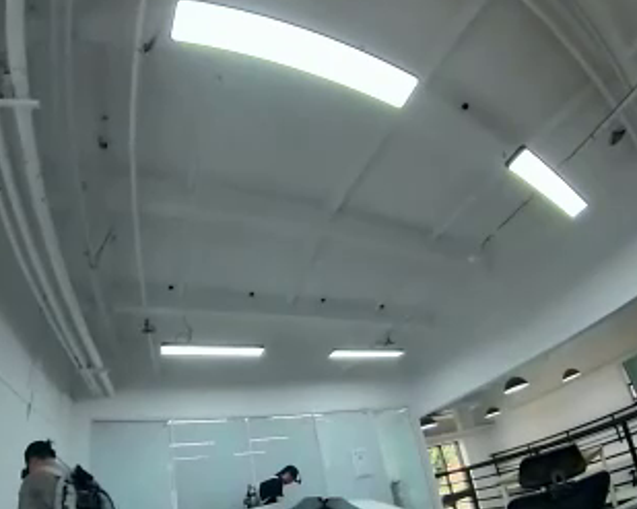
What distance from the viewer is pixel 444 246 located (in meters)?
3.994

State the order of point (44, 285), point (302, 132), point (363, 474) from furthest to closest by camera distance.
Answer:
point (363, 474), point (302, 132), point (44, 285)

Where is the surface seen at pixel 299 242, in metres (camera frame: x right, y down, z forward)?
(-0.207, -0.143, 3.560)

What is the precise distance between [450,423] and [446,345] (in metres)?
1.427

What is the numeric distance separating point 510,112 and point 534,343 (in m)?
2.832

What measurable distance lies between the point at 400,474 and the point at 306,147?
16.314 feet

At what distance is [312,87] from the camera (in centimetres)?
238.3

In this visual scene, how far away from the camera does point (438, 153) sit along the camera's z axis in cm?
295.0

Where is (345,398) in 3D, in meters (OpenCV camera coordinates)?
(0.465, 2.410, 4.822)

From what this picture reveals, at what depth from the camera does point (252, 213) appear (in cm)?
299.2

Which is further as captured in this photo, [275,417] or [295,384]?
[295,384]

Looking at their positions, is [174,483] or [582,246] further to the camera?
[582,246]

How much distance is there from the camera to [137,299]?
3.460m

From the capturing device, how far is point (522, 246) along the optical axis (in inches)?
160.04

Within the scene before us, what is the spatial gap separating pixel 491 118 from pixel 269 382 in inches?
173.03

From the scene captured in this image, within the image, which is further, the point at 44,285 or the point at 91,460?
the point at 91,460

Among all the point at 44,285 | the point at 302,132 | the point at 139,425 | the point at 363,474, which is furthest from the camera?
the point at 363,474

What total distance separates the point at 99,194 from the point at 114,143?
0.496 m

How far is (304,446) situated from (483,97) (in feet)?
15.423

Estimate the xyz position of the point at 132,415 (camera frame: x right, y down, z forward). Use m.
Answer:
(-2.482, 1.973, 3.320)

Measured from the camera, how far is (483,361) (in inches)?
164.85

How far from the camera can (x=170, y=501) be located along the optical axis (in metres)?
2.714

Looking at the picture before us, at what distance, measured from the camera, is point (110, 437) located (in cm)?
298.8
